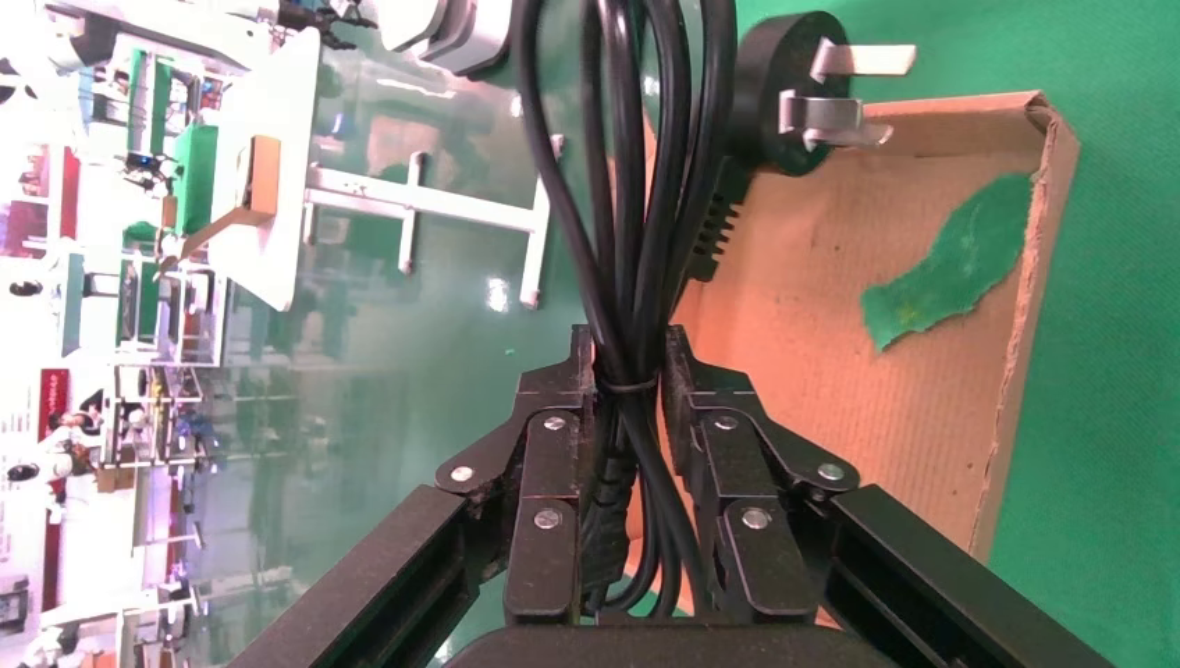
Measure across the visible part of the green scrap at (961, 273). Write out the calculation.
Real span ~ 3.1 cm
Edges: (934, 243), (982, 296)
Span in pixels = sqrt((982 - 934)**2 + (296 - 243)**2) = 72 px
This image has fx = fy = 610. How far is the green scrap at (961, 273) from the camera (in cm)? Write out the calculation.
Depth = focal length * real span / span in pixels = 610 * 3.1 / 72 = 26.3 cm
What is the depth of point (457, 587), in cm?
9.9
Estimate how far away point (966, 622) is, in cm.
7.8
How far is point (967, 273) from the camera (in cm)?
25.9
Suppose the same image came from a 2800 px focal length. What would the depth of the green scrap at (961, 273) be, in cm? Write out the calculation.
Depth = focal length * real span / span in pixels = 2800 * 3.1 / 72 = 120.6 cm
